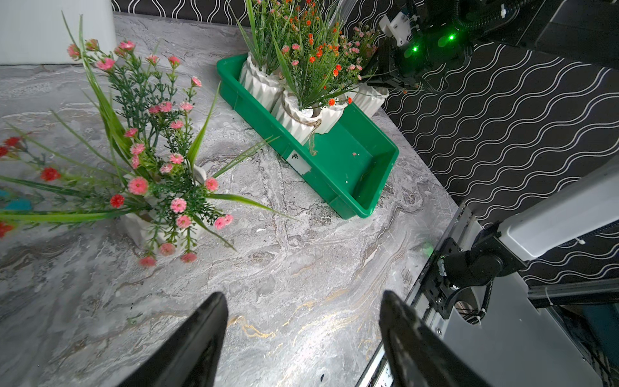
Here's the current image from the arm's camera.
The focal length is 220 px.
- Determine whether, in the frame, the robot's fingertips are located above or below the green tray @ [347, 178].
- below
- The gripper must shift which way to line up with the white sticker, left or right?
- left
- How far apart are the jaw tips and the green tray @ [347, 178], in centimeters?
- 41.1 centimetres
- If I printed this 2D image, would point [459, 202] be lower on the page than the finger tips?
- no
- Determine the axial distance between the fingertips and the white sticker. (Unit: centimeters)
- 31.8 centimetres
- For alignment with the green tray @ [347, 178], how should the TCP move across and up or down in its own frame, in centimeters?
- right by 9.6 centimetres, down by 12.4 centimetres
